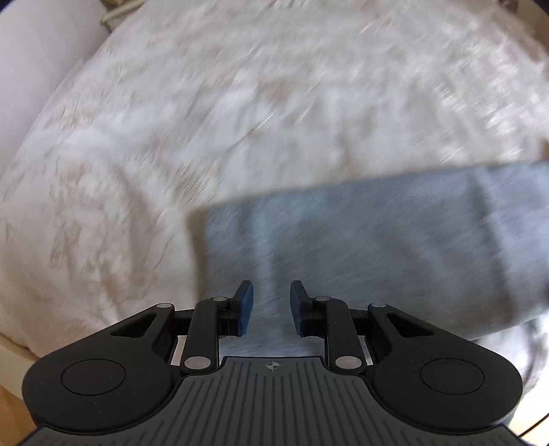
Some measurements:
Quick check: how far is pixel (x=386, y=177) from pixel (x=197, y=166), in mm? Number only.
189
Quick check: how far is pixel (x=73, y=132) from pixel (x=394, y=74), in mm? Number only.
479
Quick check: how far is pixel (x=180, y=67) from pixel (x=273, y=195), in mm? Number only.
278
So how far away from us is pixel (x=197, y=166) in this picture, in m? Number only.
0.252
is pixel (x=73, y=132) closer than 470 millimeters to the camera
Yes.
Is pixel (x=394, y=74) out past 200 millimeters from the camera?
Yes.
